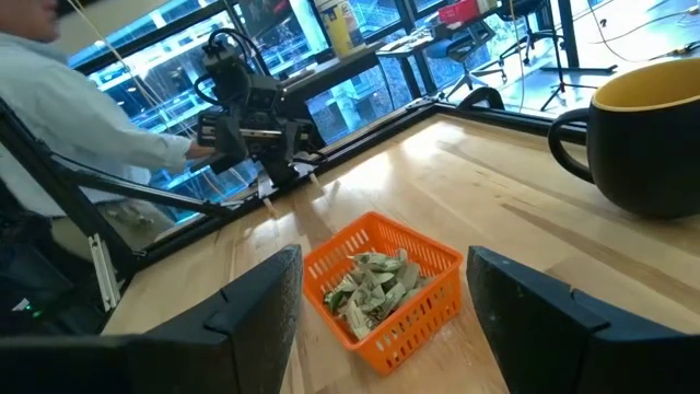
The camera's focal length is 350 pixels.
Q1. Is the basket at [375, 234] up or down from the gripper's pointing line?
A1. Down

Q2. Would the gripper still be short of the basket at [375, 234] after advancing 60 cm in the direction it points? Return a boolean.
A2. False

